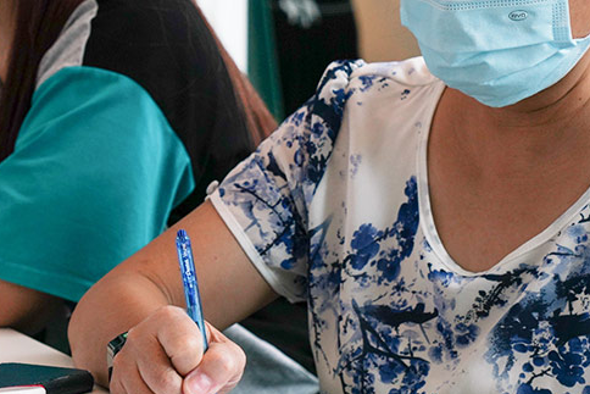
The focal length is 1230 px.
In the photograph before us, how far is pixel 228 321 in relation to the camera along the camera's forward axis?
1.36 m

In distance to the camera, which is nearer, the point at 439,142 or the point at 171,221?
the point at 439,142

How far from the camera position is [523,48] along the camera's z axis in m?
1.16

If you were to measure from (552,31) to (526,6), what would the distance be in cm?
3

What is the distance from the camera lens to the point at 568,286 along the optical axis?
114 centimetres

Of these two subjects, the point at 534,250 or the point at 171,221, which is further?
the point at 171,221

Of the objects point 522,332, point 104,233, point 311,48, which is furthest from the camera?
point 311,48

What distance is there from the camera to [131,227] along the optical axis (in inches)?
60.9

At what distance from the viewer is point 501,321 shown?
45.7 inches

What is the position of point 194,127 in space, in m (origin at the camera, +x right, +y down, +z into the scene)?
(-0.13, -0.09, 1.63)

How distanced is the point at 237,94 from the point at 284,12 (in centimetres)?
257

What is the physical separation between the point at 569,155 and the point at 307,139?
0.31 m

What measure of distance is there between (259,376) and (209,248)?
0.21 m

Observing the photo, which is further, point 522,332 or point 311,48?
point 311,48

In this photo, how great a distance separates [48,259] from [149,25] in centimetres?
34

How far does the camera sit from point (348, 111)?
137 cm

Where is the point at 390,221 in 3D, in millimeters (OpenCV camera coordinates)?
(99, 25, 1280)

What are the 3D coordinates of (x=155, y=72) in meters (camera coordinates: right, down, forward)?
(-0.18, -0.16, 1.60)

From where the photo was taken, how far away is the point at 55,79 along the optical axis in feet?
5.18

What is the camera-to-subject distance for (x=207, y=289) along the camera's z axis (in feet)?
4.34

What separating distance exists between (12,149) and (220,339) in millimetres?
762

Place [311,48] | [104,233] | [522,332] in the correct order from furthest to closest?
[311,48]
[104,233]
[522,332]

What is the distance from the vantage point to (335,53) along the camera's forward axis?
4313mm
